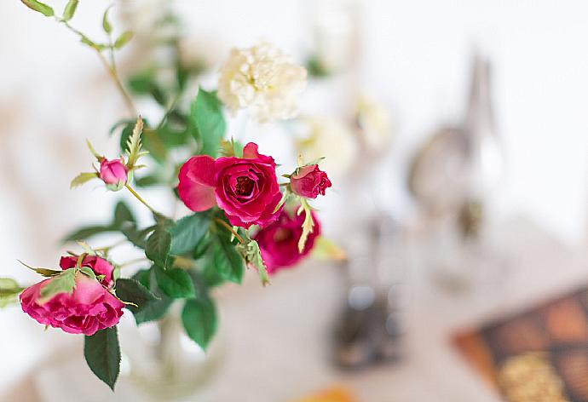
Would you mind estimating how wide the white carnation at (262, 83) is? Reply in plain English. Just about 4.8 centimeters.
I'd like to know the width of the pink rose bloom at (233, 186). Reply in plain English. That'd be about 5.5 centimeters.
depth of the green leaf at (208, 121)
Reply in plain English. Approximately 60.8 centimeters.
